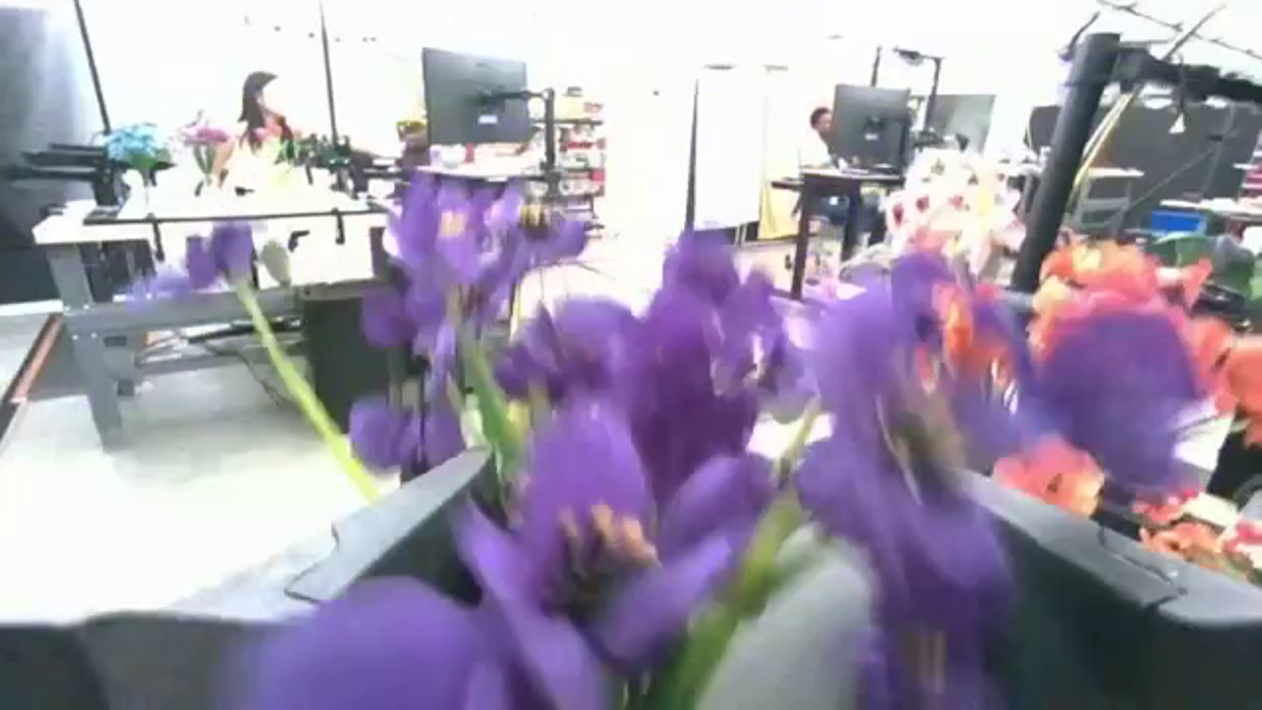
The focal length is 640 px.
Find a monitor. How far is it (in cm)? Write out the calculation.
Position in the image: (470, 115)
Edges: (476, 58), (476, 142)
Apparent size = 142 - 58 = 84 px
Actual size ~ 38.9 cm
Distance = focal length * actual size / apparent size = 640 * 38.9 / 84 = 296.4 cm
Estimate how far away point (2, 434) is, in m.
2.478
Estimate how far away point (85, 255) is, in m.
2.264
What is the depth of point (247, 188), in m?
2.731
